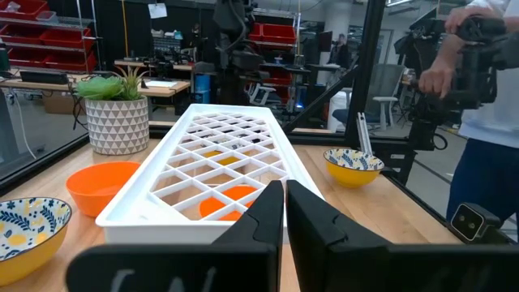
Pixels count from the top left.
Please report the distance between the fingertips and the orange bowl at pixel (94, 185).
17.0 inches
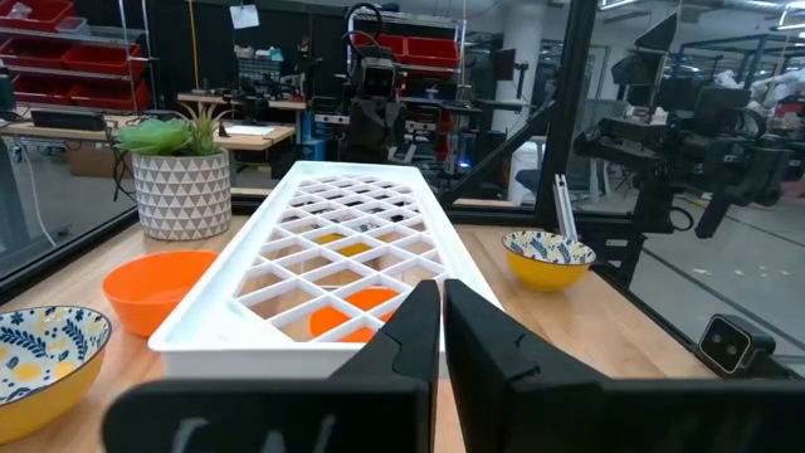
Please report the distance between the fingertips and the orange bowl at pixel (146, 287).
17.0 inches
